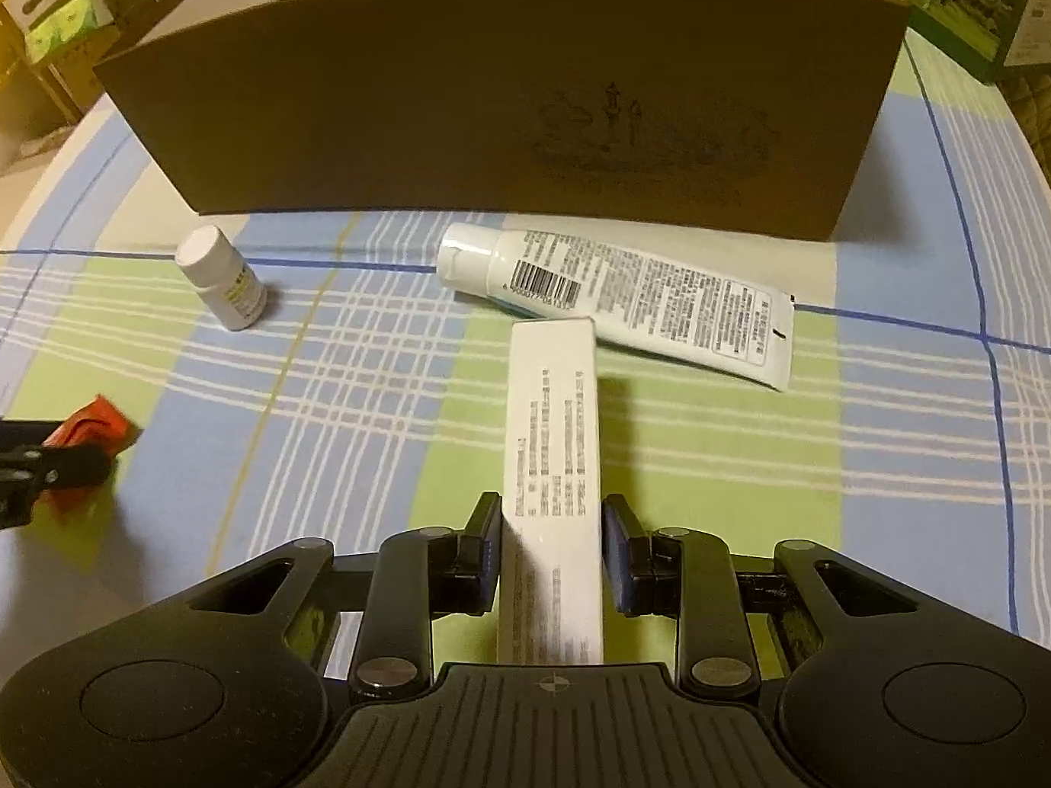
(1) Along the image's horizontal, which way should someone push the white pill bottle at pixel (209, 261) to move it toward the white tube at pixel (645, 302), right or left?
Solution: Right.
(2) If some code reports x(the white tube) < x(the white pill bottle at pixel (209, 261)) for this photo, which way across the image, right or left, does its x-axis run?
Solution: Left.
